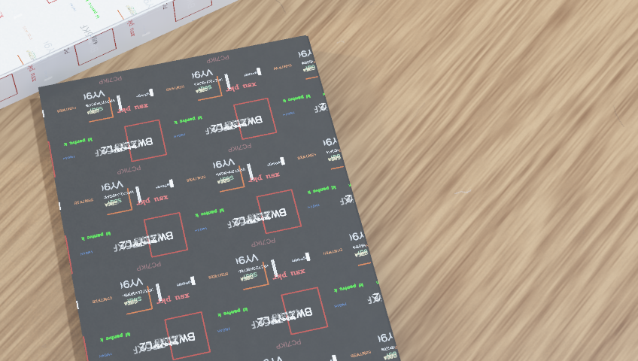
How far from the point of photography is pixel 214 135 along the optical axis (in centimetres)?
83.8

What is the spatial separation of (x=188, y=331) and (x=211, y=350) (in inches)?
0.57

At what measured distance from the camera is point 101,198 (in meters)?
0.820

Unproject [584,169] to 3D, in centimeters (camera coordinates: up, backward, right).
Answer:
(0.5, -84.0, 13.0)

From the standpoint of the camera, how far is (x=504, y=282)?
80.8 centimetres

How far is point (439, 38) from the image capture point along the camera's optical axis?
0.883m

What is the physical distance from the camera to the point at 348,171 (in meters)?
0.841

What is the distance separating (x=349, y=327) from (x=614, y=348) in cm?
12.2

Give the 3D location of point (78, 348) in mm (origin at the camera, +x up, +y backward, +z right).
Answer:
(-77, -793, -110)

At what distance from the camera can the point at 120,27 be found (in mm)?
864

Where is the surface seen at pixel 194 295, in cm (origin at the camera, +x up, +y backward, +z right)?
(-5.3, -79.2, -5.7)

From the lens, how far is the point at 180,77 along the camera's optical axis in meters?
0.857

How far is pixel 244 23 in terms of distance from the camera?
2.921 feet

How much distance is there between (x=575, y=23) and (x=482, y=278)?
0.159 metres

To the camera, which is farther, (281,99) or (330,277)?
(281,99)

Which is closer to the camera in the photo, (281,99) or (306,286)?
(306,286)

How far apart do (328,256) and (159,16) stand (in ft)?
0.534

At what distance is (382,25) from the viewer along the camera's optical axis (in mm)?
888

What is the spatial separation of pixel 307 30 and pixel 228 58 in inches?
1.93

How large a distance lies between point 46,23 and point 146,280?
151 millimetres
